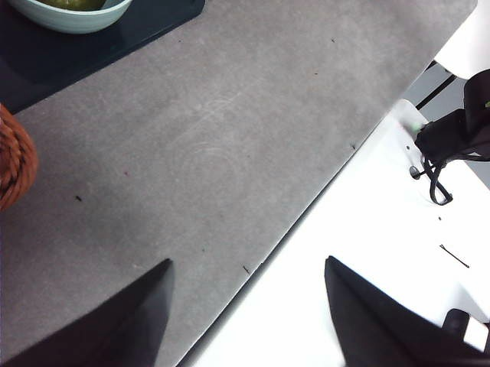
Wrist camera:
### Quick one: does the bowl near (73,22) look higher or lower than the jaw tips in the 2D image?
Higher

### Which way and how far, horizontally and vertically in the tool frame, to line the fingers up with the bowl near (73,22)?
Left: 15 centimetres, then up: 10 centimetres

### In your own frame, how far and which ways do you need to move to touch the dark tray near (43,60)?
Left: 18 centimetres, then up: 7 centimetres, then forward: 22 centimetres

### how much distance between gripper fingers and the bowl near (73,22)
28 centimetres

